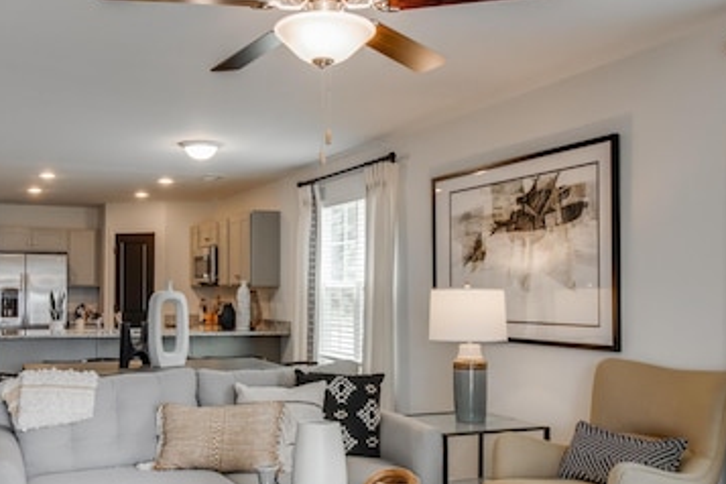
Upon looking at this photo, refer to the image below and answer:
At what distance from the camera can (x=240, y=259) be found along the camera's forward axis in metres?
7.50

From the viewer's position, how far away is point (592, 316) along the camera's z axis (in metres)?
4.04

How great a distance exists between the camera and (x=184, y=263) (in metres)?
9.31

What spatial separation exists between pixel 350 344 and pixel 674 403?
3.12 metres

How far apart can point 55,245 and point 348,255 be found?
467cm

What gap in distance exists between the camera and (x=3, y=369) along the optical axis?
6383mm

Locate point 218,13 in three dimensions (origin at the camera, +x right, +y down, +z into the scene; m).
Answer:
(-0.59, -0.93, 3.11)

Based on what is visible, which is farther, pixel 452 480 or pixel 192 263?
pixel 192 263

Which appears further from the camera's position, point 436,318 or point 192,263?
point 192,263

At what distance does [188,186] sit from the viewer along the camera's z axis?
7.90 meters

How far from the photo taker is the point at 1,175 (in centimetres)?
700

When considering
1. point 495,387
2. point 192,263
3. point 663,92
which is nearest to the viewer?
point 663,92

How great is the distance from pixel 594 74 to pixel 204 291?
604 centimetres

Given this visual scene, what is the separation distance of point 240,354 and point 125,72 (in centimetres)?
406

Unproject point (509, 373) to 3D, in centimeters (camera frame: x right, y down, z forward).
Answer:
(84, 78, 458)

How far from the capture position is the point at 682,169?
3.70m

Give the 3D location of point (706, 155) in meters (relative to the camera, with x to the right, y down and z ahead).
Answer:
(1.47, -0.36, 3.60)

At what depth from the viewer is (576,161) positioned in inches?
165

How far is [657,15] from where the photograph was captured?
3478 millimetres

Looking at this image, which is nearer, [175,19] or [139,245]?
[175,19]

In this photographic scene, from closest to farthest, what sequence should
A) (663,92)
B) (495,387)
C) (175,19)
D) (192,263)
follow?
(175,19), (663,92), (495,387), (192,263)

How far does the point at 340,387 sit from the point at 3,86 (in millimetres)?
2480

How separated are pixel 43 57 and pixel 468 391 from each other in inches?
110
